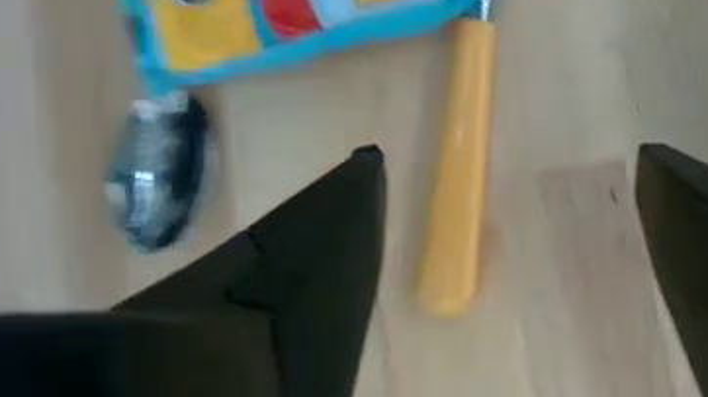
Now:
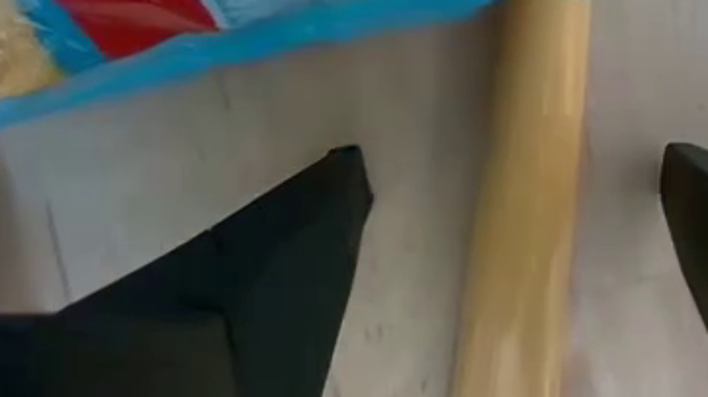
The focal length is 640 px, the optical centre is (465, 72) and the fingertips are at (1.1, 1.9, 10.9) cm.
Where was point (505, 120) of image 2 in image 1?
[453, 84]
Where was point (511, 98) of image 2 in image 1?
[456, 73]
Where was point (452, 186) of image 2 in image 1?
[430, 136]
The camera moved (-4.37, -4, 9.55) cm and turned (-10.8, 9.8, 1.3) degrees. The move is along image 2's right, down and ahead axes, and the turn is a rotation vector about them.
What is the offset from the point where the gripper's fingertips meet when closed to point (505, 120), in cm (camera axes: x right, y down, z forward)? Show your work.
Same point in image 1: (453, 84)
Lens distortion: small
With the camera's turn undone = (453, 84) rotated by (10.8, -9.8, -1.3) degrees = (340, -37)
Parallax in x = 340 - 505 = -165 px
Pixels from centre = 340 - 465 = -125 px
Depth = (focal length * move right - pixels from centre * move ahead) / parallax = (640 * (-4.37) - (-125) * 9.55) / (-165) = (-2796.8 - (-1193.75)) / (-165) = -1603.05 / (-165) = 9.7 cm
Right of the camera = (x - centre x) * depth / focal length = (505 - 465) * 9.7 / 640 = 0.6 cm
Down from the camera = (y - centre y) * depth / focal length = (120 - 72) * 9.7 / 640 = 0.7 cm
Offset = (right, down, depth) - fingertips = (0.6, 0.7, 9.7) - (1.1, 1.9, 10.9) = (-0.5, -1.2, -1.2) cm
Between the fingers? maybe
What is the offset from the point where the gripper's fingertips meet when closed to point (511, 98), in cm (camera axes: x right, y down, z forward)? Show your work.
Same point in image 1: (456, 73)
Lens distortion: small
With the camera's turn undone = (456, 73) rotated by (10.8, -9.8, -1.3) degrees = (342, -49)
Parallax in x = 342 - 511 = -169 px
Pixels from centre = 342 - 465 = -123 px
Depth = (focal length * move right - pixels from centre * move ahead) / parallax = (640 * (-4.37) - (-123) * 9.55) / (-169) = (-2796.8 - (-1174.65)) / (-169) = -1622.15 / (-169) = 9.6 cm
Right of the camera = (x - centre x) * depth / focal length = (511 - 465) * 9.6 / 640 = 0.7 cm
Down from the camera = (y - centre y) * depth / focal length = (98 - 72) * 9.6 / 640 = 0.4 cm
Offset = (right, down, depth) - fingertips = (0.7, 0.4, 9.6) - (1.1, 1.9, 10.9) = (-0.4, -1.5, -1.3) cm
Between the fingers? no
